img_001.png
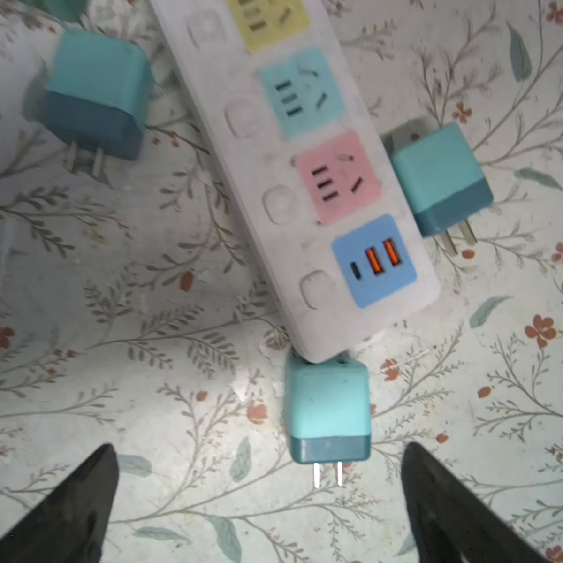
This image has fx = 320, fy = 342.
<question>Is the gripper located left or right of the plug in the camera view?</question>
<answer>left</answer>
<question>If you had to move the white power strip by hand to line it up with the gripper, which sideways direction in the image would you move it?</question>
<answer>left</answer>
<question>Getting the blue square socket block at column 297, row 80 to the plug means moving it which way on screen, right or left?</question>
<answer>right</answer>
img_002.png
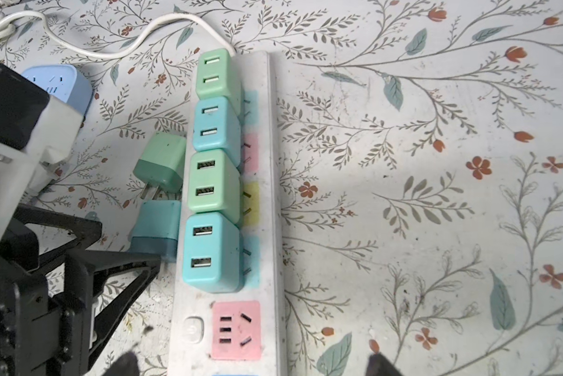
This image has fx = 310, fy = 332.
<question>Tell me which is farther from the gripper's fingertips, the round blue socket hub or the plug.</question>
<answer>the round blue socket hub</answer>
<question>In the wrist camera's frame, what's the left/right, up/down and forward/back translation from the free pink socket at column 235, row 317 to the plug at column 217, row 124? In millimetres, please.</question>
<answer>left 13 millimeters, then up 123 millimeters, then forward 6 millimeters</answer>
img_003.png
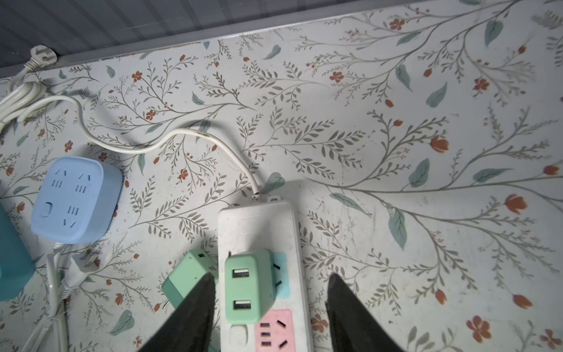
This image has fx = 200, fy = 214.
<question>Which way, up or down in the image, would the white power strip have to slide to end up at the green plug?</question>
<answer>down</answer>
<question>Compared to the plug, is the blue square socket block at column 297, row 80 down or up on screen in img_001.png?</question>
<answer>up</answer>
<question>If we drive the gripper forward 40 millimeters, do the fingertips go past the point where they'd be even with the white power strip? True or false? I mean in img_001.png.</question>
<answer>false</answer>
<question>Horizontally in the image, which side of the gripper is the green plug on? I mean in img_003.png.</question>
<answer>left</answer>
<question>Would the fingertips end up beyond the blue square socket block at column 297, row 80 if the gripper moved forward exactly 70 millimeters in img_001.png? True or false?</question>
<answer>false</answer>
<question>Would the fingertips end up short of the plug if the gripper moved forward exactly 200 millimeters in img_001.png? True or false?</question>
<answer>false</answer>
